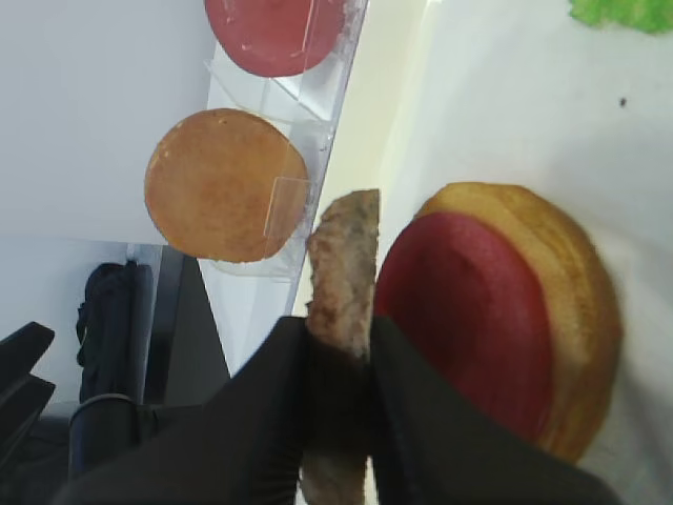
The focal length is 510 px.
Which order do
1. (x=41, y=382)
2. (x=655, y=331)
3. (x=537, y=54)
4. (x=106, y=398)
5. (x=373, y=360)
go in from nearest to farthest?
(x=373, y=360) < (x=655, y=331) < (x=537, y=54) < (x=41, y=382) < (x=106, y=398)

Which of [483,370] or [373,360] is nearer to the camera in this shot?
[373,360]

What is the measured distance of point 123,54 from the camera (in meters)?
0.681

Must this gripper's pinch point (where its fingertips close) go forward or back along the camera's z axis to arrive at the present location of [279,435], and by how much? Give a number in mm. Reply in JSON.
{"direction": "back", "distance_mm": 45}

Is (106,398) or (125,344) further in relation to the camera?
(125,344)

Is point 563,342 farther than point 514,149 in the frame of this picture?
No

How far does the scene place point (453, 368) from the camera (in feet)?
0.502

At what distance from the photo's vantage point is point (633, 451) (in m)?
0.126

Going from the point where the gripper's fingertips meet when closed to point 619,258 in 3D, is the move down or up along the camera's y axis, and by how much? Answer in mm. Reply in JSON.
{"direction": "up", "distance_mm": 20}

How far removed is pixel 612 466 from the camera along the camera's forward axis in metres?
0.131

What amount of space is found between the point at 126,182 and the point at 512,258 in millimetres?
704

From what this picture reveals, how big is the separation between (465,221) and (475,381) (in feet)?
0.149

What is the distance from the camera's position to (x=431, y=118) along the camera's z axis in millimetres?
214

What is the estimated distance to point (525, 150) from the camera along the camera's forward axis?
165mm

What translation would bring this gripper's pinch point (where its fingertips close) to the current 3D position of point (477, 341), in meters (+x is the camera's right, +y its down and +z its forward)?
(0.039, 0.004, 0.021)

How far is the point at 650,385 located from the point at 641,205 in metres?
0.044

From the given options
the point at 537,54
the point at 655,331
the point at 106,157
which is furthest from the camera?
the point at 106,157

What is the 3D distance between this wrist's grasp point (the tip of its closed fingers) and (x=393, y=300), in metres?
0.065

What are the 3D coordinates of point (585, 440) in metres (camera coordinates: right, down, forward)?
(0.063, 0.052, 0.133)

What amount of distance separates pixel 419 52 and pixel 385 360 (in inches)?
6.71

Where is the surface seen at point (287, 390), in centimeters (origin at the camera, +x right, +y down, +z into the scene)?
(-0.9, 2.6, 8.8)

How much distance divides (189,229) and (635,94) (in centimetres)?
24.5

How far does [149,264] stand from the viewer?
108.8 centimetres

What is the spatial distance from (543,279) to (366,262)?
0.161 feet

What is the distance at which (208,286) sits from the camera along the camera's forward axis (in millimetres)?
611

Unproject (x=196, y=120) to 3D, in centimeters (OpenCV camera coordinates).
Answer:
(-8.1, -6.6, 29.3)

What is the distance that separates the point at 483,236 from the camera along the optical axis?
0.471ft
